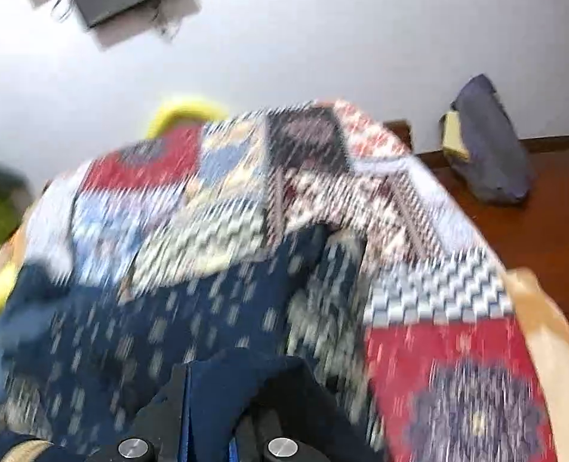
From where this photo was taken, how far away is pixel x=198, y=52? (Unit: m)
Maybe 1.21 m.
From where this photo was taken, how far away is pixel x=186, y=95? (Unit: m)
Maybe 1.31 m.
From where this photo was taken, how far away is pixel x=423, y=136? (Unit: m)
Maybe 1.44 m.
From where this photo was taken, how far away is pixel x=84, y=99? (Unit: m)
Maybe 1.26 m.
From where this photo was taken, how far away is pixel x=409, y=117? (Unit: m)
Maybe 1.40 m.
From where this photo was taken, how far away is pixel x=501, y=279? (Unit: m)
Maybe 0.34 m.
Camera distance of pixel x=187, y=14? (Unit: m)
I'd say 1.12 m.
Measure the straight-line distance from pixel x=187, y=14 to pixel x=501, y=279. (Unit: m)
I'd say 1.25 m.
